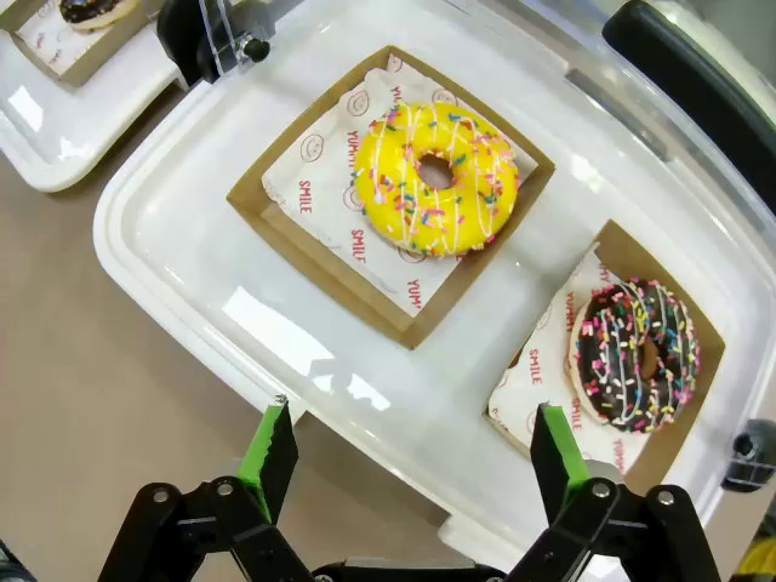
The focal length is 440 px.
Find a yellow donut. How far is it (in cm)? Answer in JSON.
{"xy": [429, 221], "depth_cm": 22.8}
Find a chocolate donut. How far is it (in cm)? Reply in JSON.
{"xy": [634, 352], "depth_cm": 22.6}
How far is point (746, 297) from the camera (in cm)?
28.2
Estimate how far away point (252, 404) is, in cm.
21.7
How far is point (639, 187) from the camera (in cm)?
28.4
